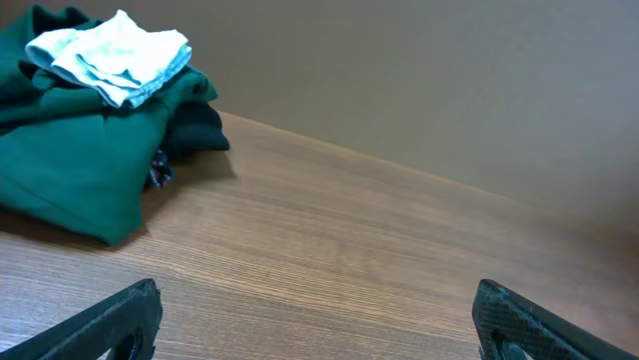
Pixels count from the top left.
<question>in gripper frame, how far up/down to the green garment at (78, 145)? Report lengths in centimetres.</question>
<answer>down by 2.5</answer>
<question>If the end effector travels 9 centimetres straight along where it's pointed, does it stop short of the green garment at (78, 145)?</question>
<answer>Yes.</answer>
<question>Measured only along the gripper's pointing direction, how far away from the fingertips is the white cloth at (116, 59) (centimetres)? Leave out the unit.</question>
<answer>27.1</answer>
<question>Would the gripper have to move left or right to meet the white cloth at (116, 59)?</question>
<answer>left</answer>
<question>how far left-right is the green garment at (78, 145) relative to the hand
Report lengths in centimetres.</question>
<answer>left by 21.4</answer>
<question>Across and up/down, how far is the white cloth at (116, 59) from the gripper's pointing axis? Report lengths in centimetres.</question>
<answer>left by 20.4, then up by 4.0</answer>
